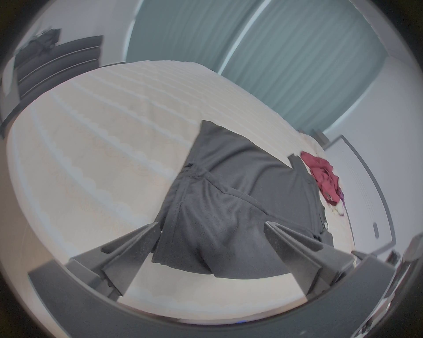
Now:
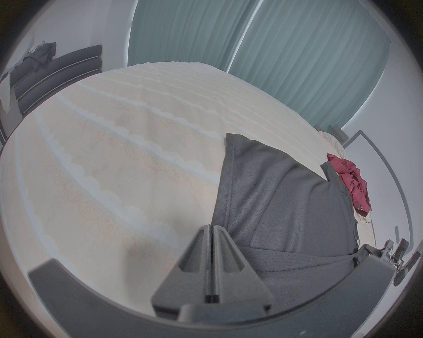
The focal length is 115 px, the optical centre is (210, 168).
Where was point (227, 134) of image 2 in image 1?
[202, 121]
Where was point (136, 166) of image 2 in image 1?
[143, 133]
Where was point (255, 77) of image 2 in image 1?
[246, 79]
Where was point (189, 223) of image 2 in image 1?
[171, 162]
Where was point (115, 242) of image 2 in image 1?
[128, 166]
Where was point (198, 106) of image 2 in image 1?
[185, 102]
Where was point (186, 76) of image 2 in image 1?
[179, 76]
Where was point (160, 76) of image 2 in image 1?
[157, 75]
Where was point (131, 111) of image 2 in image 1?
[138, 101]
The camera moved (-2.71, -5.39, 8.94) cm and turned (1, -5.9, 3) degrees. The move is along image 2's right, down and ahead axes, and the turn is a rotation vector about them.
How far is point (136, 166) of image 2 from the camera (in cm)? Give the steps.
Same point in image 1: (143, 133)
Lens distortion: too large to triangulate
Depth by eye ≈ 11.2 cm
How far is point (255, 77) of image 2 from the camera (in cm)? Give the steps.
Same point in image 1: (246, 79)
Lens distortion: too large to triangulate
Depth by eye ≈ 107.6 cm
